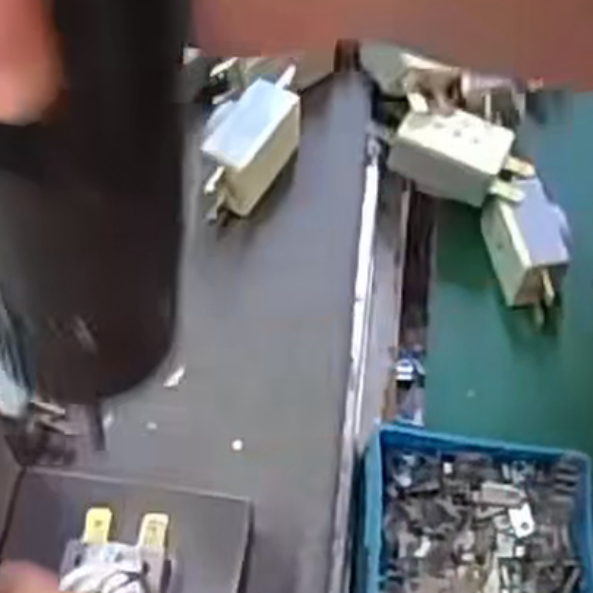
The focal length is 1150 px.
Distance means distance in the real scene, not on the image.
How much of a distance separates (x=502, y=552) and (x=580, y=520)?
0.026 metres

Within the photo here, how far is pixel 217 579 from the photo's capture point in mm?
309

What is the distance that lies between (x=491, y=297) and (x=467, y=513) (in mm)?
88

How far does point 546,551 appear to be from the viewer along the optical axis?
1.169 feet

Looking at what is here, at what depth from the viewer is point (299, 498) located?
34.6 cm

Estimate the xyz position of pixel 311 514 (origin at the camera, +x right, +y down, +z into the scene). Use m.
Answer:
(0.004, 0.065, 0.344)

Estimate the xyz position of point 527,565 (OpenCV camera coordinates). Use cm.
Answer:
(7.1, 8.3, 35.5)

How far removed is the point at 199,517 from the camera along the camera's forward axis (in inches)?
12.48

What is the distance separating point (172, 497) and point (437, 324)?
136 millimetres

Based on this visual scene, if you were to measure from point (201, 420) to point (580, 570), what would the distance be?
12.4cm

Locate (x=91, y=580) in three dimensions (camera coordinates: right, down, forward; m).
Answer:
(-0.052, 0.072, 0.290)

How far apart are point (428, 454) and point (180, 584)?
99 millimetres

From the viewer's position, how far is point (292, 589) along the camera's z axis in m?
0.333

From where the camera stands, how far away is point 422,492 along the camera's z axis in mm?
366

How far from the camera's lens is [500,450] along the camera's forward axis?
14.33 inches

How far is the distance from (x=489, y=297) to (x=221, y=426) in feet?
0.387

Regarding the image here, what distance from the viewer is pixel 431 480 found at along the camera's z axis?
0.366m

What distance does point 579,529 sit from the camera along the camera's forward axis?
358 mm
